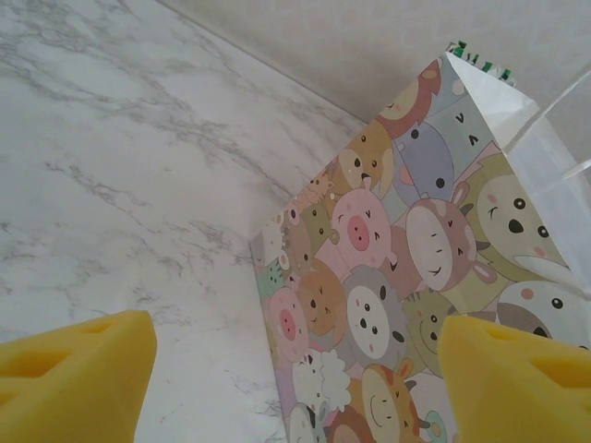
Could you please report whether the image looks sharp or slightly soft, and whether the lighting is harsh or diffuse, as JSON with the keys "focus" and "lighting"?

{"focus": "slightly soft", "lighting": "diffuse"}

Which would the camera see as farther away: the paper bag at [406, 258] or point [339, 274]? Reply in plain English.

I'd go with point [339, 274].

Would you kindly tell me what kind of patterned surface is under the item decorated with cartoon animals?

A white and grey marble-patterned surface

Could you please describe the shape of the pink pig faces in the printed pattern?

The pig faces are rounded, with small ears on top.

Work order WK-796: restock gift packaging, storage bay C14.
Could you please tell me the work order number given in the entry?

WK-796

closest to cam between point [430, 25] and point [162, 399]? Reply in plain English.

Point [162, 399] is nearer.

